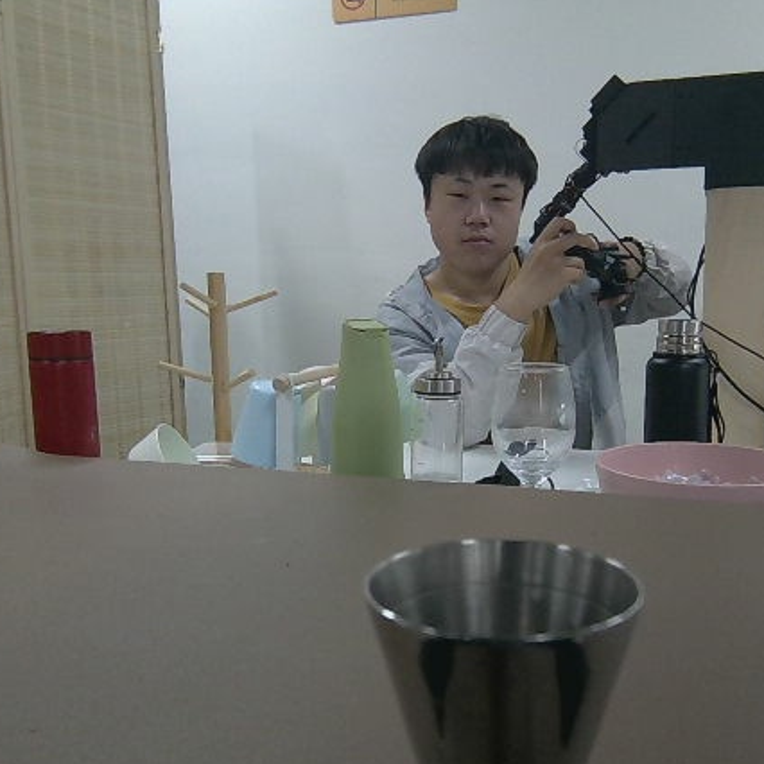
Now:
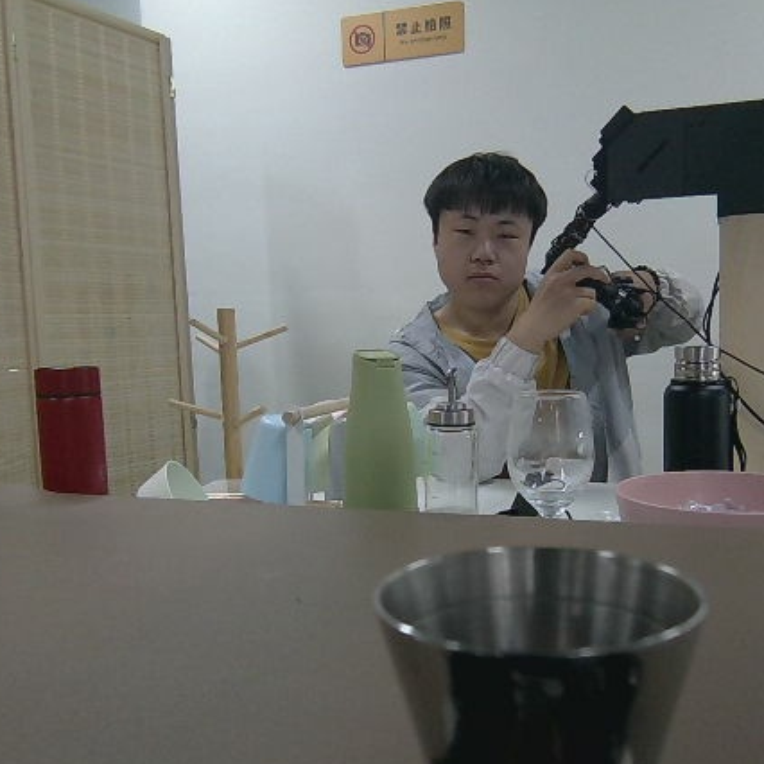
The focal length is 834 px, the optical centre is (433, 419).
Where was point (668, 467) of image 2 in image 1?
[647, 437]
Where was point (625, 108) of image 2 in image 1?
[615, 78]
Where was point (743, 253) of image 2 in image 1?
[728, 226]
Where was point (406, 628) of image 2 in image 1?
[389, 614]
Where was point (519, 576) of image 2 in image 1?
[489, 564]
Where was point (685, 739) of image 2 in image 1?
[647, 701]
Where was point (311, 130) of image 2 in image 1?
[300, 87]
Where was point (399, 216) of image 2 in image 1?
[391, 175]
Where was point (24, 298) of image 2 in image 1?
[11, 256]
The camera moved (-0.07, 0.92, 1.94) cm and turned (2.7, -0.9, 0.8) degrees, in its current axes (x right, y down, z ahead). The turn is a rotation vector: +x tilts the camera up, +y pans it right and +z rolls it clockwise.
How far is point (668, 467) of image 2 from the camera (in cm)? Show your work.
In image 1: (647, 437)
Lens distortion: small
With the camera's turn undone = (647, 437) rotated by (-2.7, 0.9, -0.8) degrees = (662, 473)
Parallax in x = 662 - 668 = -6 px, too small to triangulate
Depth by eye: about 94.2 cm
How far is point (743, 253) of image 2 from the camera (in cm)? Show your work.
In image 1: (728, 226)
Lens distortion: small
With the camera's turn undone = (728, 226) rotated by (-2.7, 0.9, -0.8) degrees = (737, 262)
Parallax in y = 262 - 253 = 9 px, too small to triangulate
Depth by eye: about 114.3 cm
